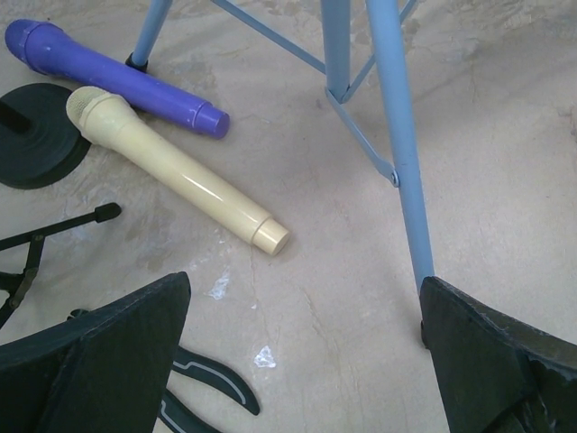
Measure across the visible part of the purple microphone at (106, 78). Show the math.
True size ≈ 23.2 cm
Endpoints: (6, 29), (223, 136)
Size in pixels = sqrt((223 - 6)^2 + (136 - 29)^2) = 242 px
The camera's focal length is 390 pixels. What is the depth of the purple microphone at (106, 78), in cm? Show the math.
Depth = focal length * true size / size in pixels = 390 * 23.2 / 242 = 37.4 cm
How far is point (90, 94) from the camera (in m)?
0.343
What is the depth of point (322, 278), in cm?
32.7
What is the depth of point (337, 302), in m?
0.321
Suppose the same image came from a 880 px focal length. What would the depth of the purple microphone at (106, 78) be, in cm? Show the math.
Depth = focal length * true size / size in pixels = 880 * 23.2 / 242 = 84.4 cm
